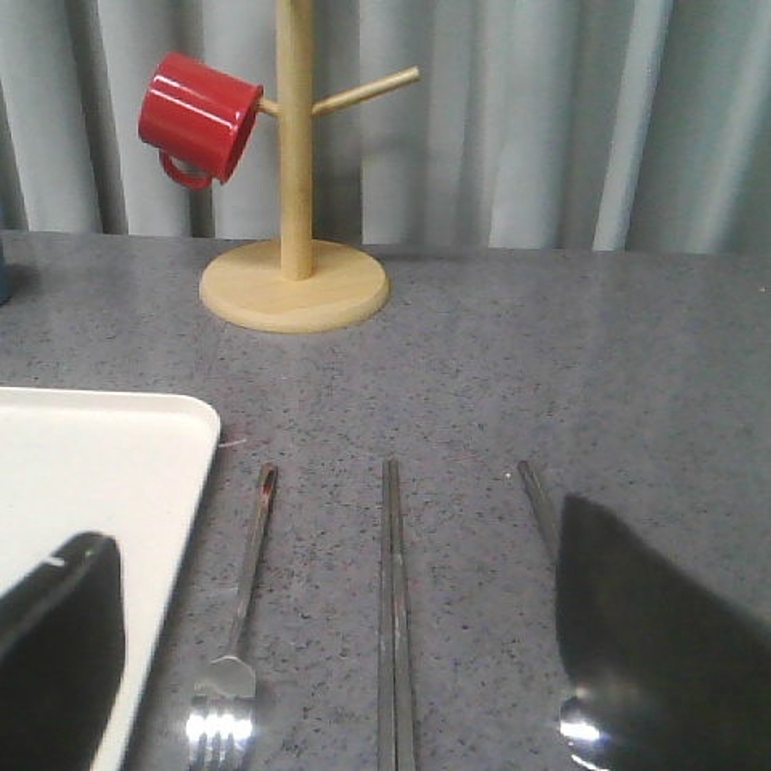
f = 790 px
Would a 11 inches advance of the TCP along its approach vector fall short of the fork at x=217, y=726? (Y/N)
N

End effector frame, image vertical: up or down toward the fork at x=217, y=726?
down

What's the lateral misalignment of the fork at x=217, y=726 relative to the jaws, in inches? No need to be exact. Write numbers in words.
left two inches

